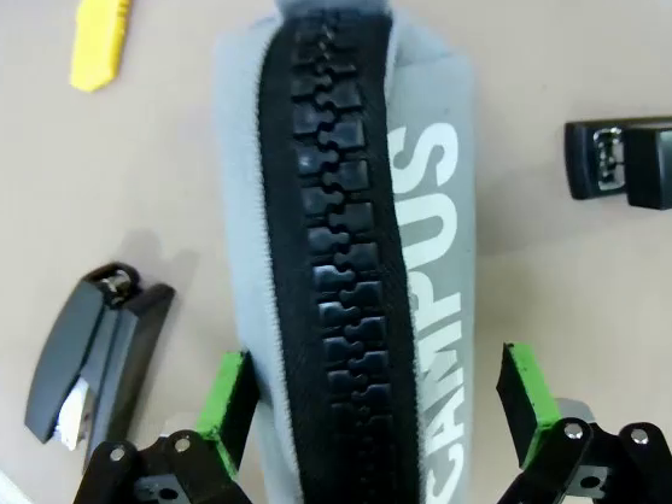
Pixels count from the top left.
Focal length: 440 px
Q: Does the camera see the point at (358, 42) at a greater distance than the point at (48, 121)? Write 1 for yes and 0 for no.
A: 0
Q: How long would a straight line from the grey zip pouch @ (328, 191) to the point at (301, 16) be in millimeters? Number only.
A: 46
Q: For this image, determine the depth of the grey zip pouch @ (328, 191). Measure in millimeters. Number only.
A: 87
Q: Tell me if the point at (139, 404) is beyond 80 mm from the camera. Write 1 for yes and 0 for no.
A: 1
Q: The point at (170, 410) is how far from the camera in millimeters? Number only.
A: 200
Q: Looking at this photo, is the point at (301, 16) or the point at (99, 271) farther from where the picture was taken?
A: point at (99, 271)
